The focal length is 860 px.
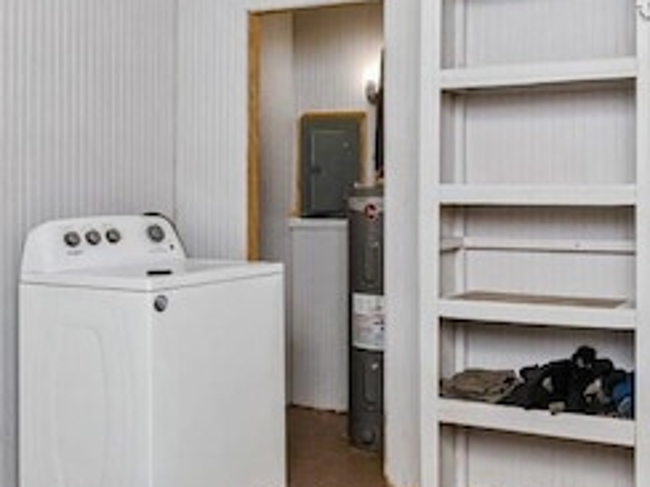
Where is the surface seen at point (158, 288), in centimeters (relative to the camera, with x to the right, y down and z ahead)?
(-52, 14, 296)

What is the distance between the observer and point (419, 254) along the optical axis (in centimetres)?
321

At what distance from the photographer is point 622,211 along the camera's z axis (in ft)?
10.0

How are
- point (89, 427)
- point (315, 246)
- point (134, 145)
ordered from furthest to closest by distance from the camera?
point (315, 246)
point (134, 145)
point (89, 427)

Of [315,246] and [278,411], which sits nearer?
[278,411]

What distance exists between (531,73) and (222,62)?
1653mm

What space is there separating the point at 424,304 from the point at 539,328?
513 millimetres

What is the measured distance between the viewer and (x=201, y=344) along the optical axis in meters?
3.13

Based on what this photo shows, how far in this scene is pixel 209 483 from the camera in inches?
126

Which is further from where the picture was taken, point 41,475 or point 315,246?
point 315,246

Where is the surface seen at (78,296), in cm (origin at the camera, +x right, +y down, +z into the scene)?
(-81, 17, 316)

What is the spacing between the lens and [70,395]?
3.21 meters

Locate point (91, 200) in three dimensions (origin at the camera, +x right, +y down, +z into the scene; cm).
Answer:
(-93, -18, 377)

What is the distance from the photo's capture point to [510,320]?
2941 mm

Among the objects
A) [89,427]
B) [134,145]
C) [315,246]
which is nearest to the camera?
[89,427]

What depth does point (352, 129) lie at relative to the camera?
4912mm

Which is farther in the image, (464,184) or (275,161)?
(275,161)

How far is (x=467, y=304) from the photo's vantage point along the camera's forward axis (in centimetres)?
304

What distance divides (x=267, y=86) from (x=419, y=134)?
2.00 m

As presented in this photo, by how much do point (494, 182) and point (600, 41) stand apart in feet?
2.27

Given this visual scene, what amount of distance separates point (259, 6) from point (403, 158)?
1.02 metres

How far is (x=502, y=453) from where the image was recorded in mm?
3383

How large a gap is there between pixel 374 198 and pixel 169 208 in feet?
3.08
